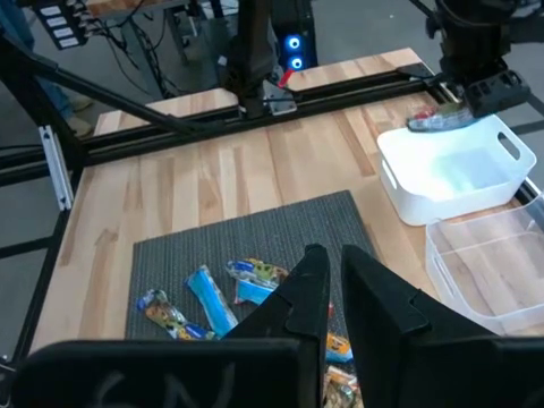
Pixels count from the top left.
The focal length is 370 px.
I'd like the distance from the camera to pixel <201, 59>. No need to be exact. Roughly 273 cm from the viewpoint.
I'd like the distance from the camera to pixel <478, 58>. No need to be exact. Roughly 38 cm from the viewpoint.
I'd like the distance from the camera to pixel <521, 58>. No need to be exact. Roughly 224 cm from the viewpoint.
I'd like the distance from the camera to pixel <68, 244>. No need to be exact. Roughly 64 cm from the viewpoint.
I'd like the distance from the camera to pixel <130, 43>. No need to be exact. Roughly 162 cm from the viewpoint.
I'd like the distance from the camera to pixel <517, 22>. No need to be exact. Roughly 35 cm from the viewpoint.
